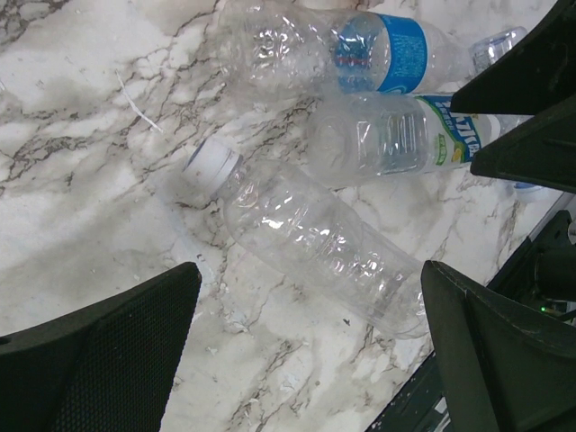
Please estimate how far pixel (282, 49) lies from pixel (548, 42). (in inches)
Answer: 7.2
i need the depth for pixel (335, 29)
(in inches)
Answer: 12.3
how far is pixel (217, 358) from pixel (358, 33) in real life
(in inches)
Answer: 9.9
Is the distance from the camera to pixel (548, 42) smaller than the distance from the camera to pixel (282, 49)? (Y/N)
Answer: Y
